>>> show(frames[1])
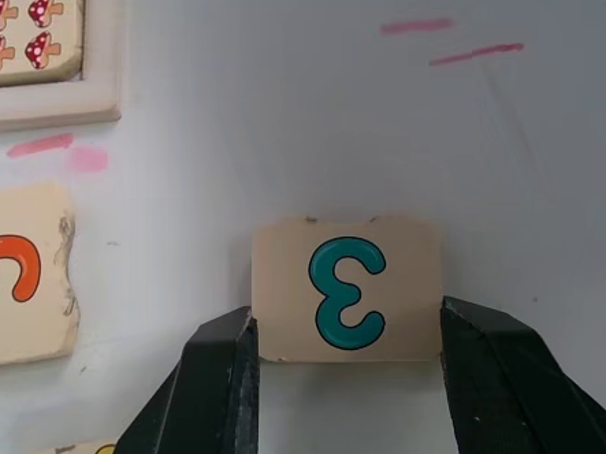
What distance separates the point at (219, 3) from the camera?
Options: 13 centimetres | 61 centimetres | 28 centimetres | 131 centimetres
13 centimetres
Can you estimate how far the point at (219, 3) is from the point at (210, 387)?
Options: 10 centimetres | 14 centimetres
10 centimetres
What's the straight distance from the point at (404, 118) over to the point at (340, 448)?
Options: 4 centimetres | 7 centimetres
7 centimetres
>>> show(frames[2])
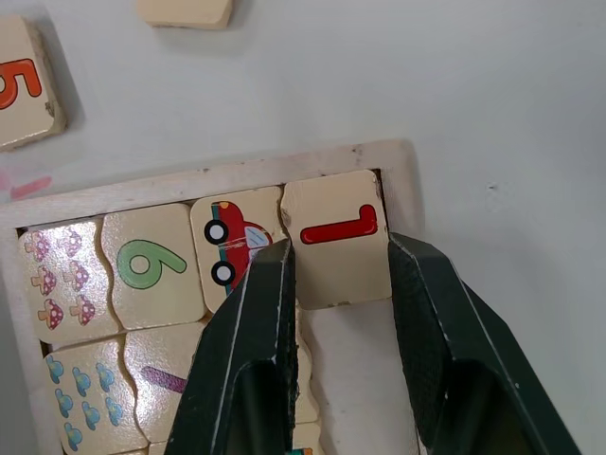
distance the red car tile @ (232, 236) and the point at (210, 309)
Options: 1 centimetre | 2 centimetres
2 centimetres
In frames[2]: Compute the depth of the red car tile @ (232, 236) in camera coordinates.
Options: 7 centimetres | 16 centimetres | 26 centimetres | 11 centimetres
11 centimetres
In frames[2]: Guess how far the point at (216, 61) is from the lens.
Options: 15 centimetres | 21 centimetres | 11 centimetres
11 centimetres
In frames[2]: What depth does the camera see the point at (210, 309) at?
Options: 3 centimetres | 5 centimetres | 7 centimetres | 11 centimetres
11 centimetres
